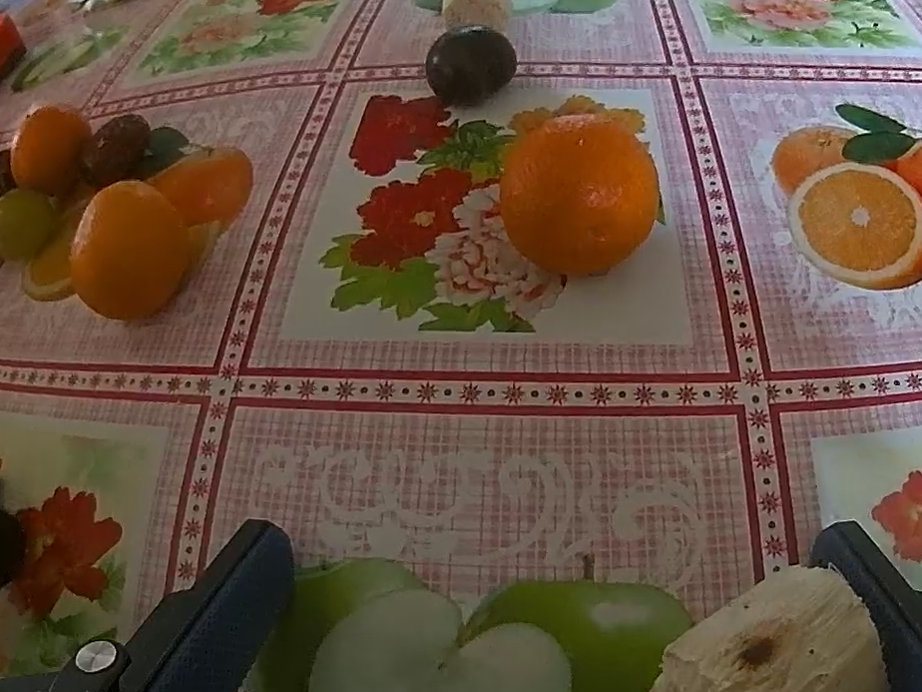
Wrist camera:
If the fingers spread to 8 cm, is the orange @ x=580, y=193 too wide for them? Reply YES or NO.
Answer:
NO.
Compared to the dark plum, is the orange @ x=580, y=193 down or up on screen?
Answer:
Down.
